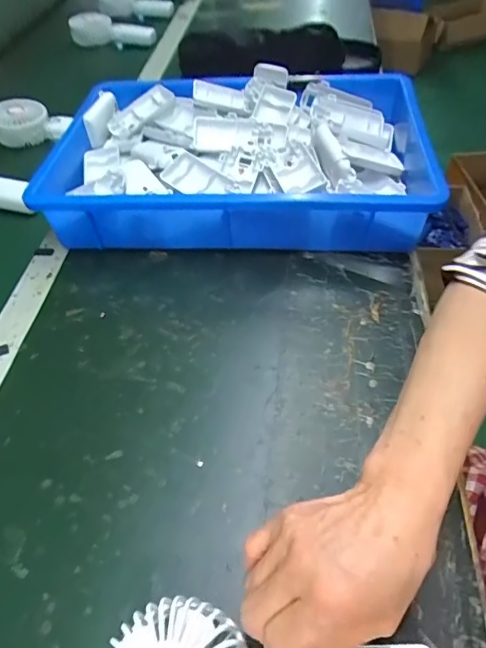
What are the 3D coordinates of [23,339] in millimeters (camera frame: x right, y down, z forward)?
(-220, 15, 457)

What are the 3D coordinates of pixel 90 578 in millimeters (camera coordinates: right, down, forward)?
(-106, 177, 317)

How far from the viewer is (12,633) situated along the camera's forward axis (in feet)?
0.980

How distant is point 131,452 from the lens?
37.4 cm

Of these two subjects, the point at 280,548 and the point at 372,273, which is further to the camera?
the point at 372,273

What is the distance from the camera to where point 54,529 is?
341mm

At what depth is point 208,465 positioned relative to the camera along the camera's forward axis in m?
0.366

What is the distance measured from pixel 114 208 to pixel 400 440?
0.361 meters

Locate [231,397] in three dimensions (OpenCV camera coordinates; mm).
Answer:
(-10, 65, 407)

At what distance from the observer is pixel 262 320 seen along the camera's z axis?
46.1 cm

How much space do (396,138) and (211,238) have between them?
0.313 meters

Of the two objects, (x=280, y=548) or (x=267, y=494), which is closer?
(x=280, y=548)

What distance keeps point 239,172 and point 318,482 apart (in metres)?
0.358

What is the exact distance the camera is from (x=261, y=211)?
1.526 feet

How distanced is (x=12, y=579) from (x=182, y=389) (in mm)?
184

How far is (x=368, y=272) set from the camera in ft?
1.618

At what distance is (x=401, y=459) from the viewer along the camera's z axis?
0.852 feet

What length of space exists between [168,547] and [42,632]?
0.092 metres

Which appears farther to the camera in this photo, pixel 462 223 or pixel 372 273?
pixel 462 223

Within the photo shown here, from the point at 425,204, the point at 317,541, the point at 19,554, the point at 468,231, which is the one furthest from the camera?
the point at 468,231

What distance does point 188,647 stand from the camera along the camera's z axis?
9.94 inches

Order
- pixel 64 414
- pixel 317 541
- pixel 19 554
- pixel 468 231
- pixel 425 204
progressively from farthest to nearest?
1. pixel 468 231
2. pixel 425 204
3. pixel 64 414
4. pixel 19 554
5. pixel 317 541

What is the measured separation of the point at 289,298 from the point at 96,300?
20.6 centimetres
